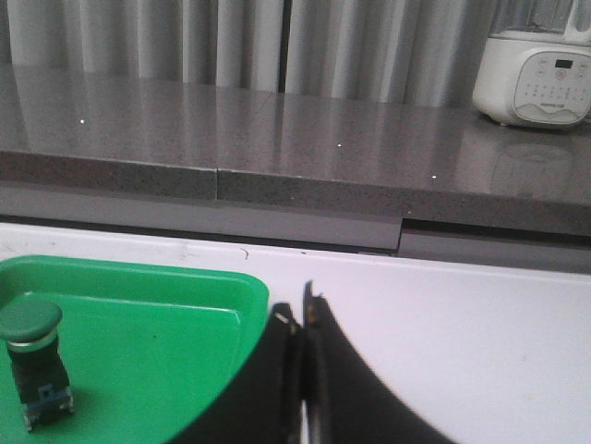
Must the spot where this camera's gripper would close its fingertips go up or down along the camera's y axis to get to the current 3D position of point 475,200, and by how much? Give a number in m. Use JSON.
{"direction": "up", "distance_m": 0.044}

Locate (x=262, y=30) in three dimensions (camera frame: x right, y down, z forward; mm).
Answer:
(-72, -428, 1088)

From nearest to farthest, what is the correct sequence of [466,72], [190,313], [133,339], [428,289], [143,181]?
[133,339]
[190,313]
[428,289]
[143,181]
[466,72]

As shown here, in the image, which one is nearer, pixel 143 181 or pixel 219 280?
pixel 219 280

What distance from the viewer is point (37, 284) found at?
43.7cm

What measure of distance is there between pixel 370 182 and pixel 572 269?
10.95 inches

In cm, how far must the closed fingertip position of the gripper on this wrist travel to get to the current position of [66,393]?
26.0

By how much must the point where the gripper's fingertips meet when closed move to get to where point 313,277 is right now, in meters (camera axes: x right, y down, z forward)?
(0.020, 0.041, 0.391)

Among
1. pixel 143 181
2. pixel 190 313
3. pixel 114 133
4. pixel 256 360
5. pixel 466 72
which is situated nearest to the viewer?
pixel 256 360

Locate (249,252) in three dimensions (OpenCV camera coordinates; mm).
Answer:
(-52, 50, 549)

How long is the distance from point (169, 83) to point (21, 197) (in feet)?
1.95

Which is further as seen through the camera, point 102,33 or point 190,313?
point 102,33

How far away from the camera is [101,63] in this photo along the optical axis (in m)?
1.13

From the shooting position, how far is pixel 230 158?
57.1cm

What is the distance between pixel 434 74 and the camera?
110.4cm

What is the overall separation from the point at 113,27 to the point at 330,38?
528 millimetres

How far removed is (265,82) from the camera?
113.3 cm

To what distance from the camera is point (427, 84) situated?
1.13 m

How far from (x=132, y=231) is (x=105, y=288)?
0.511 feet

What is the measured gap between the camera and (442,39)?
1069 millimetres

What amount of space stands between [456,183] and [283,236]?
0.22m

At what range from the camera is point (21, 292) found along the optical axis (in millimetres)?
432

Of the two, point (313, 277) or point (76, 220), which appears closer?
point (313, 277)

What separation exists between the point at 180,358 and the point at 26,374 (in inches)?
4.48

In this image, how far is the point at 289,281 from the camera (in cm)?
49.6

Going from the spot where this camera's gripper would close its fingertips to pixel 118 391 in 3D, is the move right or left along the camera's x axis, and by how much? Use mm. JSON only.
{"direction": "left", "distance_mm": 130}

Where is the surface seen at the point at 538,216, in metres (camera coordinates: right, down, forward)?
(0.281, 0.006, 0.523)
